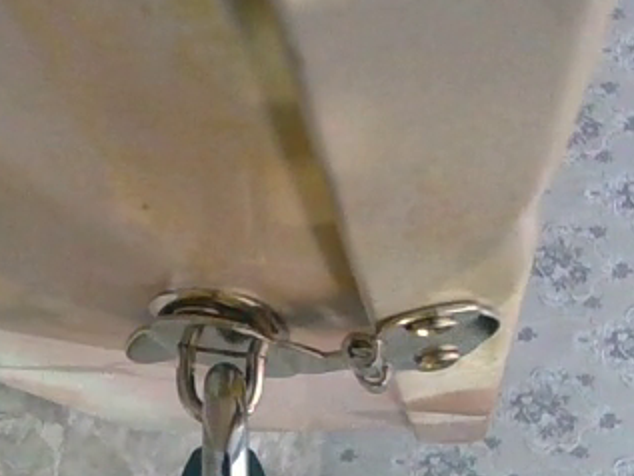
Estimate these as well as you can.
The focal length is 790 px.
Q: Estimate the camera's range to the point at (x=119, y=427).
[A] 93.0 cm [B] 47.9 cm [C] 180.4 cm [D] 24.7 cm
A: [D] 24.7 cm
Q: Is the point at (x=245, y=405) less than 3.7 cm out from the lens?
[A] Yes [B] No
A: [B] No
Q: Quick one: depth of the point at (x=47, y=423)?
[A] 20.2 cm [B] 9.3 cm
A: [A] 20.2 cm
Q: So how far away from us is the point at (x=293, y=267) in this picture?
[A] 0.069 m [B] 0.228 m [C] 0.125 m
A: [A] 0.069 m
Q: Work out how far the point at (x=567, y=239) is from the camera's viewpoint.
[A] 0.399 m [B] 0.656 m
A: [B] 0.656 m
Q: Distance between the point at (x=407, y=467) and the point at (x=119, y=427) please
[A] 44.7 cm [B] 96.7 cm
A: [A] 44.7 cm
